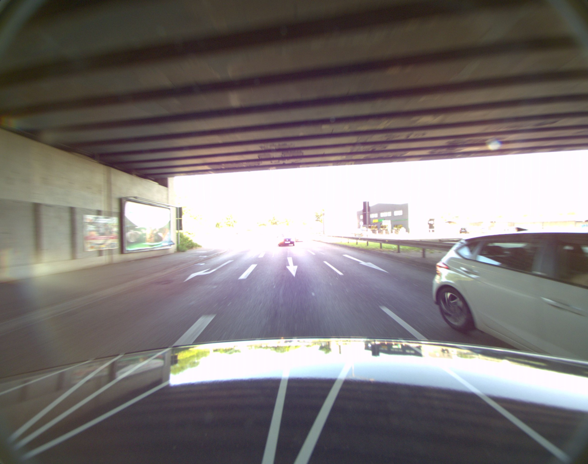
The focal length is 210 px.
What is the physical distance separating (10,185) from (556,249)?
11.9 meters

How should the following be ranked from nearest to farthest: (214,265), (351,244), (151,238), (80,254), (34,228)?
(34,228), (80,254), (214,265), (151,238), (351,244)

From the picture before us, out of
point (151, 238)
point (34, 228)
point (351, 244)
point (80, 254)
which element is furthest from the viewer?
point (351, 244)

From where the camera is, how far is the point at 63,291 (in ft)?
18.7

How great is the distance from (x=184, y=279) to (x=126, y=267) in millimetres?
4038

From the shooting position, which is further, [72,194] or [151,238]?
[151,238]

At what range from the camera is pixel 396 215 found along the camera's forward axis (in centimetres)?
5077

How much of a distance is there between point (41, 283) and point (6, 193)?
283 centimetres

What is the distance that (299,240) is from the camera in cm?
2748

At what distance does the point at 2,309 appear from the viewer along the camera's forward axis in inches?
172

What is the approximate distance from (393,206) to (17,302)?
56.6 meters

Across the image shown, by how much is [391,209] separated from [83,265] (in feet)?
181

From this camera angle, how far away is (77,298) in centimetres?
514

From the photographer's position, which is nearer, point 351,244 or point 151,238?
point 151,238

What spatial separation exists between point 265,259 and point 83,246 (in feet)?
25.9

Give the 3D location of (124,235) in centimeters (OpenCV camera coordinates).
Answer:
(-832, 6, 1005)

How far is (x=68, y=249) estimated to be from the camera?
7717mm

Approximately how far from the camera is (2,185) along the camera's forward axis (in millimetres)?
5995

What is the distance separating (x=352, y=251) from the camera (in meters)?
14.7

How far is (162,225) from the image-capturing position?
42.7 ft

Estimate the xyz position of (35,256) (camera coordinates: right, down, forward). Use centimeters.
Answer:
(-845, 71, 673)

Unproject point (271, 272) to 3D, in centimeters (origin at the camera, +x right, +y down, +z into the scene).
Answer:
(-96, 153, 837)
